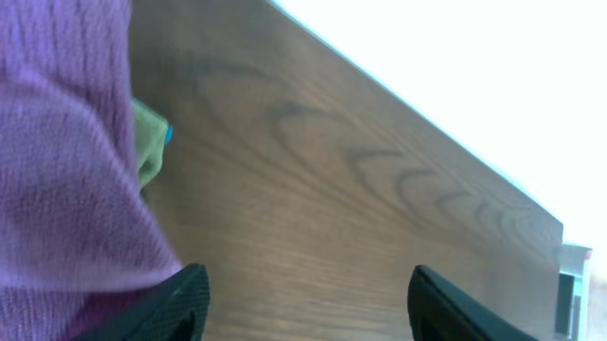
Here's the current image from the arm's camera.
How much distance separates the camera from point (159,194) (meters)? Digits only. 0.229
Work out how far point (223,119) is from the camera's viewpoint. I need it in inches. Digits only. 10.2
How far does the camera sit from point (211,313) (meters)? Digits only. 0.254
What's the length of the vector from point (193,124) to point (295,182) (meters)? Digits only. 0.110
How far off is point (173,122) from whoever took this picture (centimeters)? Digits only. 23.4
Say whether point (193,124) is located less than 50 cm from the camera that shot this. yes
